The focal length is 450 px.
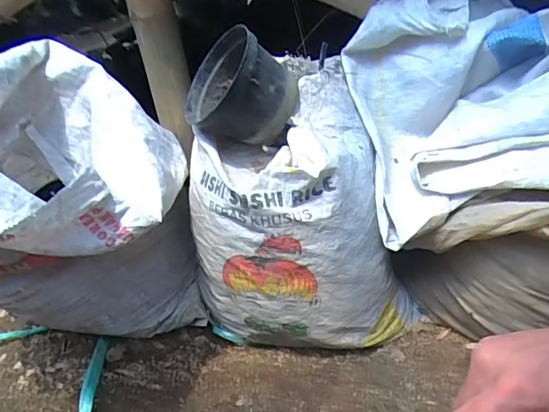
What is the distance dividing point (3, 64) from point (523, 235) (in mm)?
693

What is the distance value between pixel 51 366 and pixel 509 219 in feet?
2.264

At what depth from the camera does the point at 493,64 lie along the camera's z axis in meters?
0.611

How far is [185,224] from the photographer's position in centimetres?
77.3

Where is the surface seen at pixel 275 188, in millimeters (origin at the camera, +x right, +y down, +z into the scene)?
(1, -22, 563)

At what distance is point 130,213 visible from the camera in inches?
20.37

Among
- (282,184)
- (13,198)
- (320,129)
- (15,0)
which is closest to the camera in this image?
(13,198)

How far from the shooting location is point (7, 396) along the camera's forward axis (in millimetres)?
687

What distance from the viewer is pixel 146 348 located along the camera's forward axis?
2.382ft

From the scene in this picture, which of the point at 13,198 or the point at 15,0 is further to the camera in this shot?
the point at 15,0

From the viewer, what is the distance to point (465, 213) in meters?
0.560

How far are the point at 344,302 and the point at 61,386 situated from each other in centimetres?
43.3

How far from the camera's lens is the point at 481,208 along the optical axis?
55.0 centimetres

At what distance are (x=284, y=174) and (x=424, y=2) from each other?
0.316 metres

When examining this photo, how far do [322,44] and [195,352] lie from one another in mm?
518

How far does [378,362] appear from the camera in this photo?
25.78 inches

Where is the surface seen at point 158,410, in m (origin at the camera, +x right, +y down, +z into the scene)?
(-0.158, 0.281, 0.633)

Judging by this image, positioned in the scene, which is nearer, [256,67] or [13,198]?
[13,198]

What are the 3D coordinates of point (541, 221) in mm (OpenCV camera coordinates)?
(296, 17, 489)

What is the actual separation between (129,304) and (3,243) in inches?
12.19

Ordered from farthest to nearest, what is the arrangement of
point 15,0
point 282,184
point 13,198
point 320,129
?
point 15,0
point 320,129
point 282,184
point 13,198

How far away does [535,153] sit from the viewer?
54.1 centimetres

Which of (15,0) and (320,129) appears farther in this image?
(15,0)
